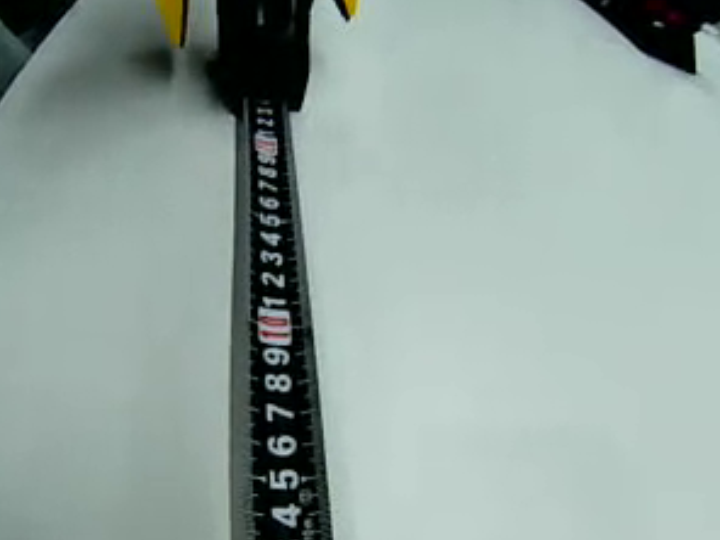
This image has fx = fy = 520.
* **distance from camera to the blade located at column 273, row 419:** 0.14 m
* **distance from camera to point column 692, row 385:** 0.18 m
* **distance from camera to point column 589, row 409:** 0.17 m
* **distance from camera to point column 93, row 473:** 0.13 m
